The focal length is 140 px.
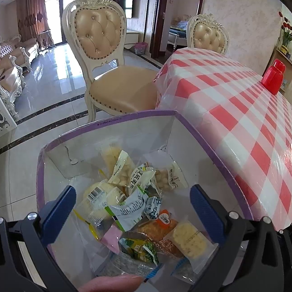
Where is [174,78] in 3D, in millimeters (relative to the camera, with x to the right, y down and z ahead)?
(75, -173, 323)

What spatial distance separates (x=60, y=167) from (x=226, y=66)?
777 mm

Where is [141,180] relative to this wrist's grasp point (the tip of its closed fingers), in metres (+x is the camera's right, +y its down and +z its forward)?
(0.005, 0.022, 0.096)

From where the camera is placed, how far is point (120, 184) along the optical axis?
227mm

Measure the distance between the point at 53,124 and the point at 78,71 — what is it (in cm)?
124.7

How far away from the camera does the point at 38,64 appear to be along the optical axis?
6.828 feet

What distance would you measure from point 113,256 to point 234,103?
1.359 ft

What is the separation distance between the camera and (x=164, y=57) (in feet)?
8.426

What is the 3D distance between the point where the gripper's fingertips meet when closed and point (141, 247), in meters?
0.117

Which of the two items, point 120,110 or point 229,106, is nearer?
point 229,106

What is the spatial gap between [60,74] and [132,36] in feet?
5.435

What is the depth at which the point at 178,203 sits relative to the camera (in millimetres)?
259

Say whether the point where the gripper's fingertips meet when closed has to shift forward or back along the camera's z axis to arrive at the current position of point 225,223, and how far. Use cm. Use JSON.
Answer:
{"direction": "back", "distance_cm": 6.7}

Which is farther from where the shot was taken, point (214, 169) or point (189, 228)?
point (214, 169)

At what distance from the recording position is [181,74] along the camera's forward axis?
32.1 centimetres

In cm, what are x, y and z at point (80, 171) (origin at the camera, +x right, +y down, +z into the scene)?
(-13.5, 5.3, 26.1)

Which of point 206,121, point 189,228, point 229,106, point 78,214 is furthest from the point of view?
point 229,106

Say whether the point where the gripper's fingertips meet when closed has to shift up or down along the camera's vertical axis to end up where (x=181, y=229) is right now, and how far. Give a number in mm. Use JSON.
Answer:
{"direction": "down", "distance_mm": 82}

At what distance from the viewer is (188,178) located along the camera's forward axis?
280 mm

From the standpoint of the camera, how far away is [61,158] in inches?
8.20

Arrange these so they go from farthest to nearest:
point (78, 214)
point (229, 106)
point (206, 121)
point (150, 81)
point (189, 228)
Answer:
point (150, 81), point (229, 106), point (206, 121), point (78, 214), point (189, 228)

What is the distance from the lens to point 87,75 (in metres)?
0.722

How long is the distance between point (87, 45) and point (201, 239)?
3.060 ft

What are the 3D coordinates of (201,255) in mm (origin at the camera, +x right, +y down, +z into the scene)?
(83, 152, 138)

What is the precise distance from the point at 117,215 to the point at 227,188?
174mm

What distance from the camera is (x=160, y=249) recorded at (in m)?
0.169
